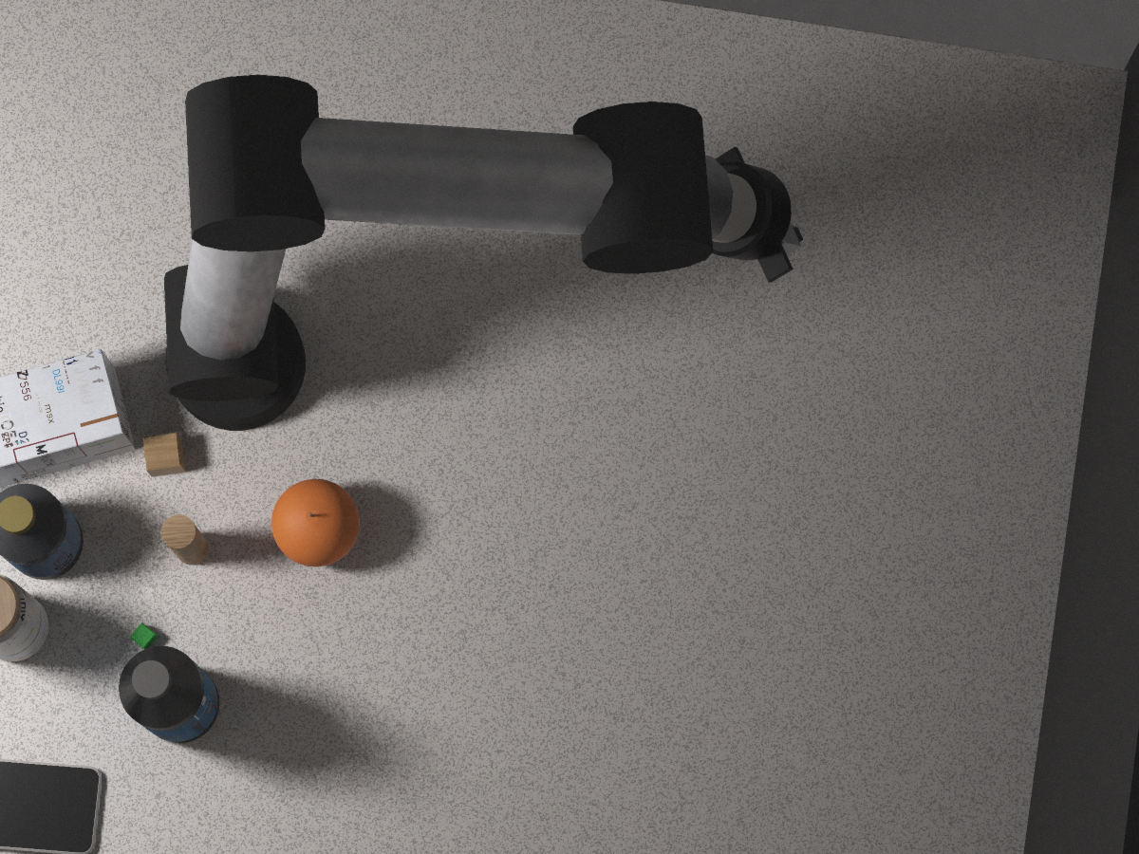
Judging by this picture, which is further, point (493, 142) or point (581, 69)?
point (581, 69)

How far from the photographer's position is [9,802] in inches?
100.30

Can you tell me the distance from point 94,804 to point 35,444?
0.309m

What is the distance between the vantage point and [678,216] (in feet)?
6.753

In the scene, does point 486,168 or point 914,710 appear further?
point 914,710

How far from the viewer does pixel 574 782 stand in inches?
100.59

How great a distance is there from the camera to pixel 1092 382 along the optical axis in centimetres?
257.6

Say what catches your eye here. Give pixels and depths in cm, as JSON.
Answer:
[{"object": "cube", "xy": [163, 454], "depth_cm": 258.5}]

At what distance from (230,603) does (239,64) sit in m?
0.486

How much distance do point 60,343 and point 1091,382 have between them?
89.7 cm

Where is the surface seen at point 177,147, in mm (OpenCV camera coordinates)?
(-348, -248, 2672)

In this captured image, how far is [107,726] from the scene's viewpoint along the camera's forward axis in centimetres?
256.8

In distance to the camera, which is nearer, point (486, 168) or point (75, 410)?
point (486, 168)

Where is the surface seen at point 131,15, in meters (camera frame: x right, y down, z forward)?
(-0.393, -0.369, 2.698)

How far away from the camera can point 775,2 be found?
11.649 feet

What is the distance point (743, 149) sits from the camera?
8.751 feet

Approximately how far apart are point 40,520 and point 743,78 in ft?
2.411

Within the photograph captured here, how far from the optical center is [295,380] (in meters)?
2.595
